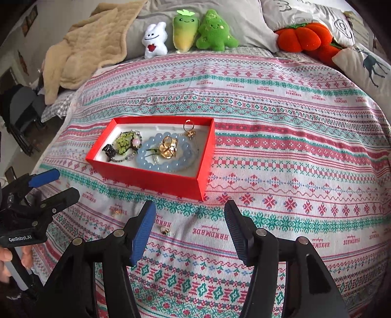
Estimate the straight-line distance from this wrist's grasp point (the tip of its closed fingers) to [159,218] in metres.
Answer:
0.071

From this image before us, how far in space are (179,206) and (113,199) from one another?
113mm

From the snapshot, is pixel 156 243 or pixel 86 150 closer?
pixel 156 243

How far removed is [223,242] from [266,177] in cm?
10.1

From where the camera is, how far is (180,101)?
0.284 m

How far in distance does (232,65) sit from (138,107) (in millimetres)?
263

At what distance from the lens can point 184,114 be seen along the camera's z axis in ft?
0.879

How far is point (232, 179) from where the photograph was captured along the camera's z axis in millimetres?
194

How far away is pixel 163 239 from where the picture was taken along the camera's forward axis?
16.6cm

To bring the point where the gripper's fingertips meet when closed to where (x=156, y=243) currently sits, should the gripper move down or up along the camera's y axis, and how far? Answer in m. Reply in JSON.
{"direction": "down", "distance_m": 0.060}

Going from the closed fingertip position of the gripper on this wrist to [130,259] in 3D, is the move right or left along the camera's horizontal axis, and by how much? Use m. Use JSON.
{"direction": "left", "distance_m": 0.032}

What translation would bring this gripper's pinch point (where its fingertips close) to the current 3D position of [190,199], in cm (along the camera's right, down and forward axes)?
(-0.2, 0.7, 6.1)

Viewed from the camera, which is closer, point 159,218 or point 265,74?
point 159,218

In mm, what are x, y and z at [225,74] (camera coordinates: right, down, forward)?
(84, -223, 318)

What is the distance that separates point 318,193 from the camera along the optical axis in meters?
0.146

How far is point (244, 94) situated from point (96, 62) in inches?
34.26

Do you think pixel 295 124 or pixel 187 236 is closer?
pixel 187 236

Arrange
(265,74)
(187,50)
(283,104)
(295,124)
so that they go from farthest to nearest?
1. (187,50)
2. (265,74)
3. (283,104)
4. (295,124)

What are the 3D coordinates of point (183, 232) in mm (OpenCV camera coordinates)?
(-9, 80, 166)

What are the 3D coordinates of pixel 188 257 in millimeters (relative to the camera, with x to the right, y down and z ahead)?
(-3, 105, 147)

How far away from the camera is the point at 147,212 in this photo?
9.5 centimetres

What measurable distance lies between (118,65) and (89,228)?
58.6 centimetres

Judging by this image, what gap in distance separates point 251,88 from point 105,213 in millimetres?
379

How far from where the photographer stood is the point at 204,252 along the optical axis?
14.8 centimetres

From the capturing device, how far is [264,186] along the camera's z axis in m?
0.175

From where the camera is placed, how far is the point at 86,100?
0.481 metres

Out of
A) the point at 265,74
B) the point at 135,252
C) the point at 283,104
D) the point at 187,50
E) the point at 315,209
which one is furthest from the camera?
the point at 187,50
